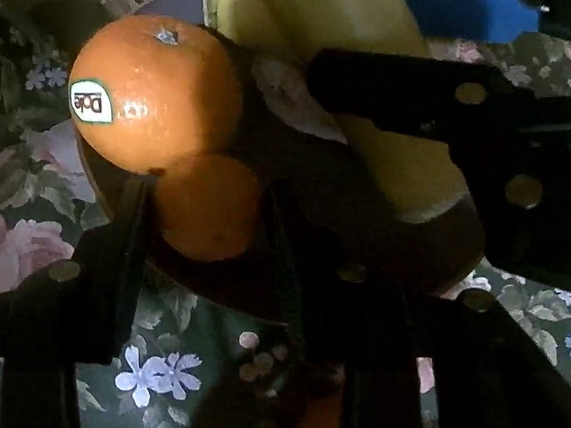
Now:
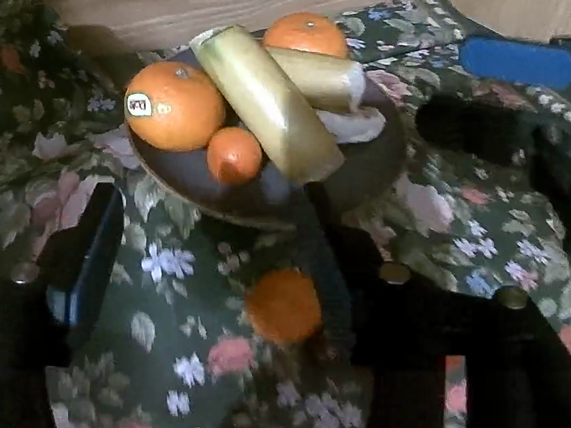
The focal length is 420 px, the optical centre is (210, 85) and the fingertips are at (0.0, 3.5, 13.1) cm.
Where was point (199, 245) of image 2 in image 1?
[206, 336]
